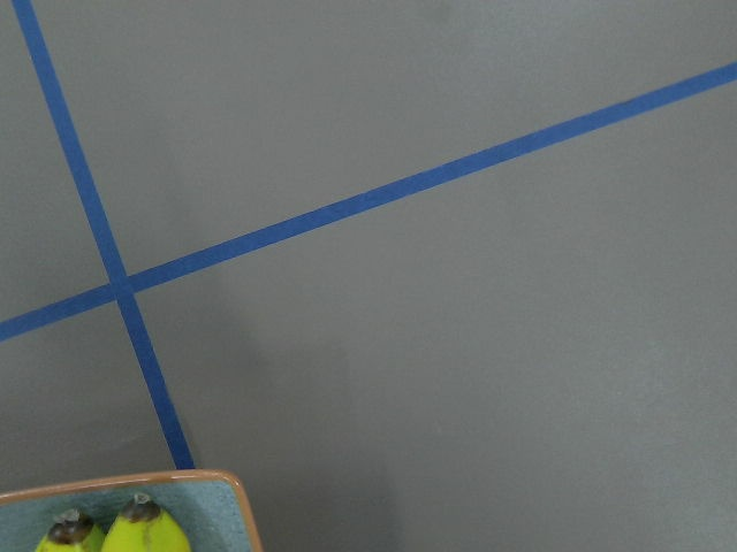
Give me the depth of pixel (508, 395). Tell me briefly.
Roughly 305 millimetres from the viewpoint.
Depth estimate for pixel (384, 250), please. Tell me briefly.
I'd say 304 millimetres.
Kindly provide the distance between pixel (174, 143) and pixel (119, 326). Tell me briefly.
Just about 108 millimetres.
Please report the distance between the lens and pixel (203, 392). Tell me briefly.
Its depth is about 301 millimetres.
Camera-to-pixel (150, 268) range? Tell me briefly.
Its depth is about 301 millimetres.
